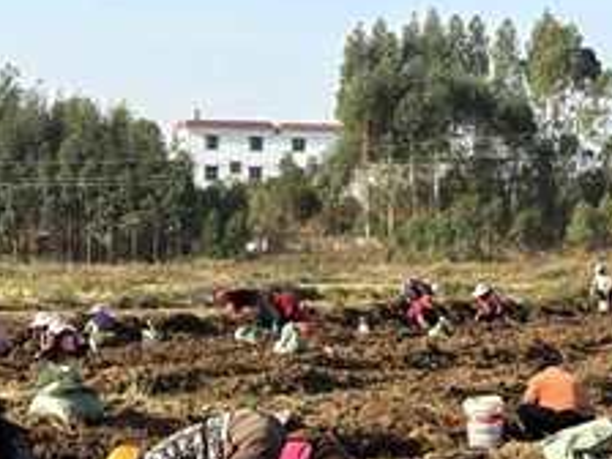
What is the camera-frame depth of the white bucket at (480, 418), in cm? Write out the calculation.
Edges: (483, 394), (483, 449)
True size across the line of sight ~ 37.0 cm
Size in pixels = 449 - 394 = 55 px
Focal length ~ 1680 px
Depth = focal length * true size / size in pixels = 1680 * 37.0 / 55 = 1130.2 cm
